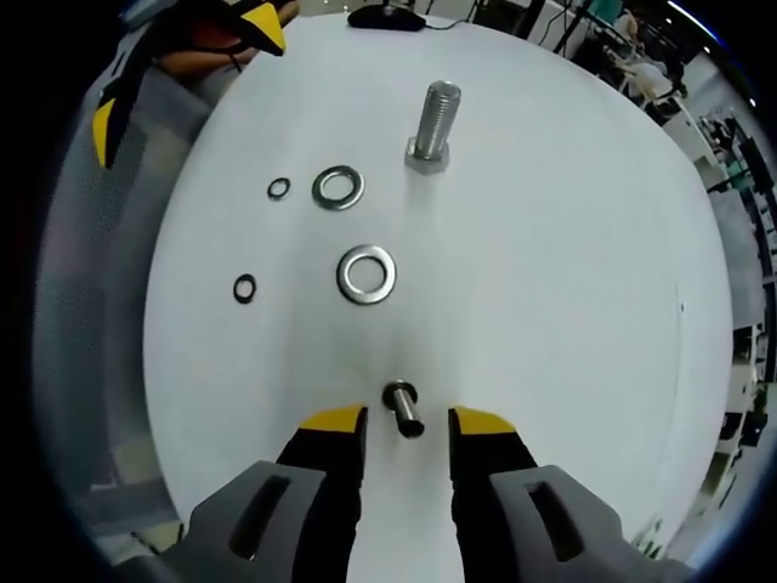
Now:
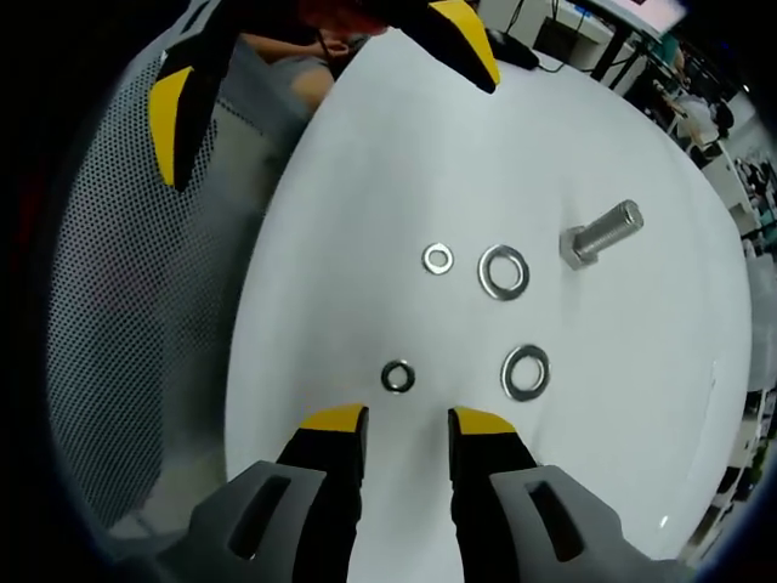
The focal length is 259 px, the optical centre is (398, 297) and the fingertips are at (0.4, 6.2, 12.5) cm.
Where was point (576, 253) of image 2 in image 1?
[419, 157]
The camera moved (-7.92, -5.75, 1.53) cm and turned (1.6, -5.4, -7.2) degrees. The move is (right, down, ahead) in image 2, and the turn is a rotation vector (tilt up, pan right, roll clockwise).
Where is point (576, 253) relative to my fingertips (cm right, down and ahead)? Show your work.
Same point in image 1: (419, 157)
Lens distortion: too large to triangulate
Estimated depth ≈ 14.6 cm
Right of the camera ≈ 12.3 cm
Down from the camera ≈ -3.1 cm
Offset = (right, down, depth) - fingertips = (12.3, -3.1, 14.6) - (0.4, 6.2, 12.5) = (11.9, -9.3, 2.1) cm
Would closing now pinch that exact spot? no
